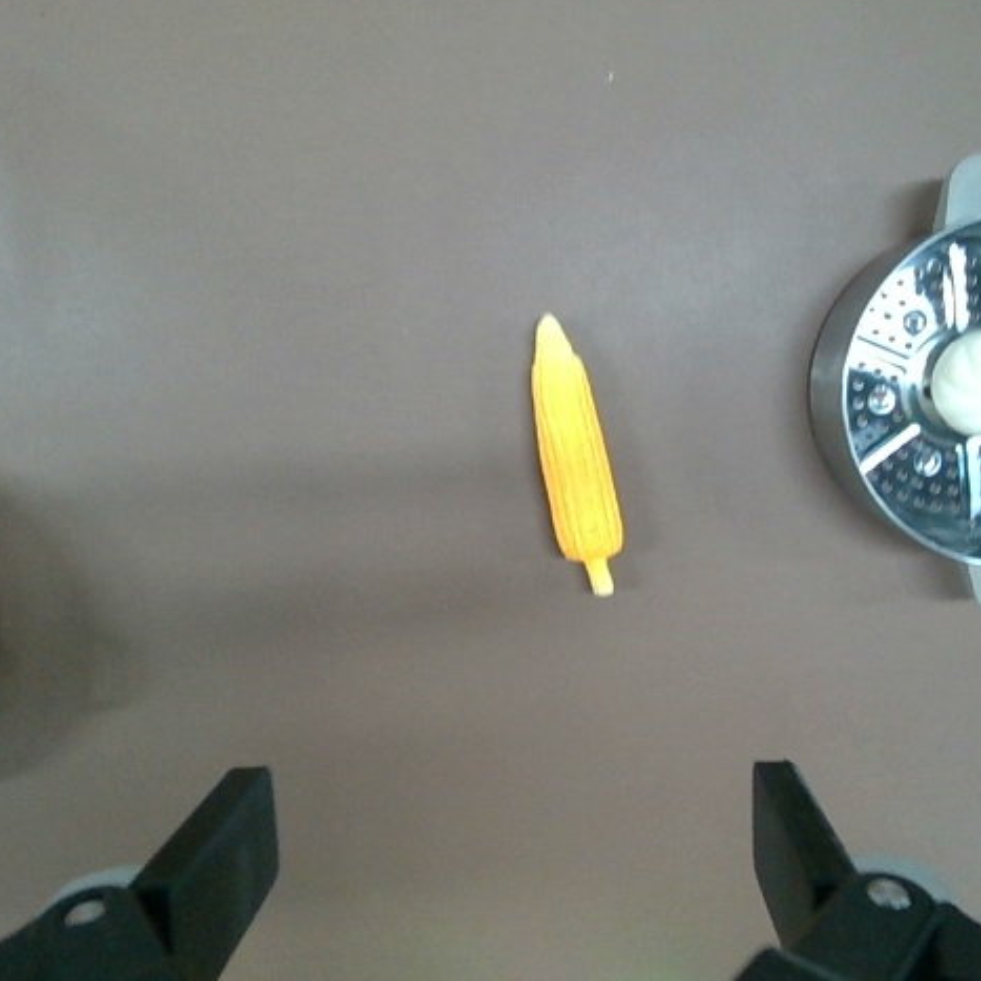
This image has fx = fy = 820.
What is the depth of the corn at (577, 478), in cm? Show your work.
Physical span ≈ 21.0 cm
Opposite edges: (543, 318), (603, 595)
Span in the image = √((603 − 543)² + (595 − 318)²) = 283 px
Distance = focal length × physical span / span in the image = 820 × 21.0 / 283 = 60.8 cm
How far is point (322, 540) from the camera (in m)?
0.63
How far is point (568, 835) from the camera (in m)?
0.67
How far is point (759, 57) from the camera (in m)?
0.58
